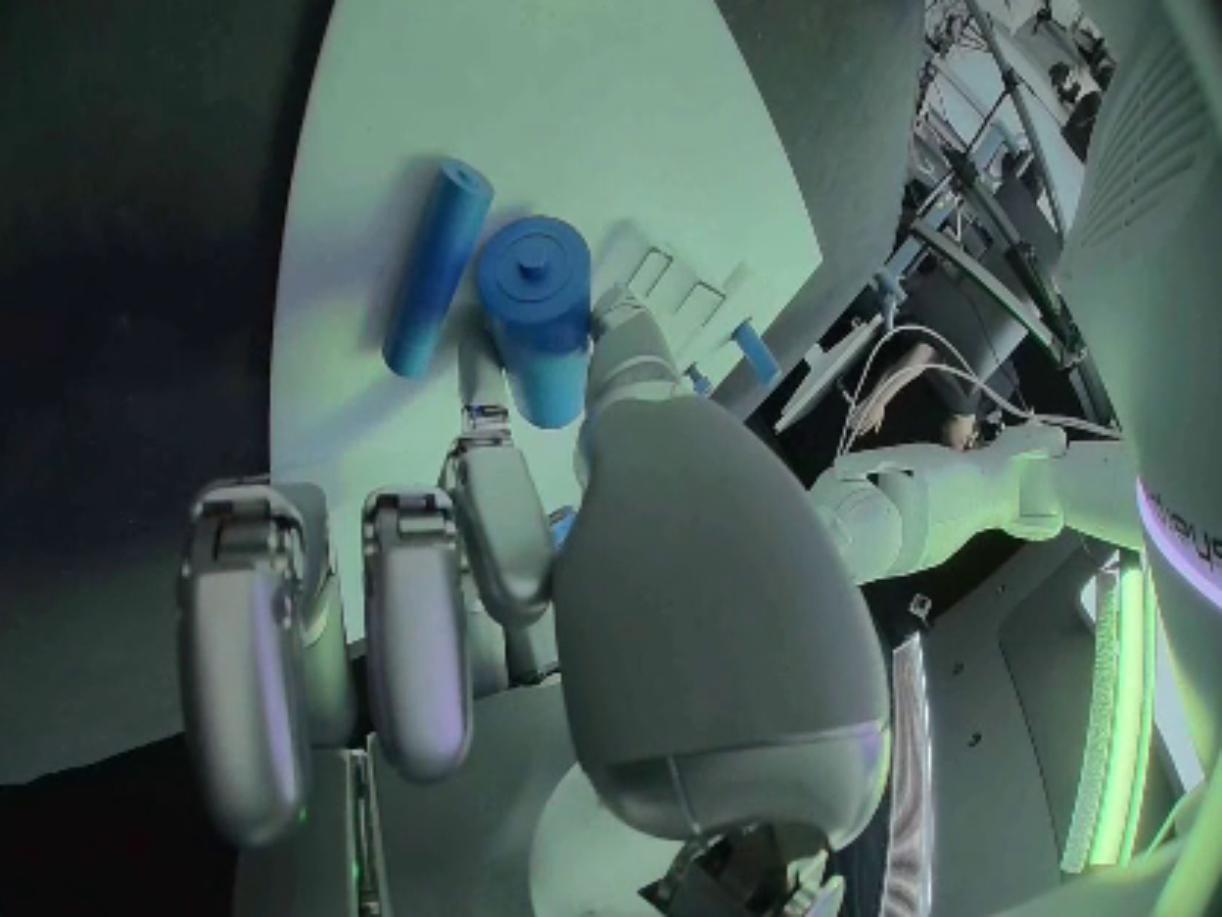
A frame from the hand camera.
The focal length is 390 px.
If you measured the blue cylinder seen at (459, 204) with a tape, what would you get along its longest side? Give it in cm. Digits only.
5

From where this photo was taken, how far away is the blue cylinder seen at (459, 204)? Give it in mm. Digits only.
86

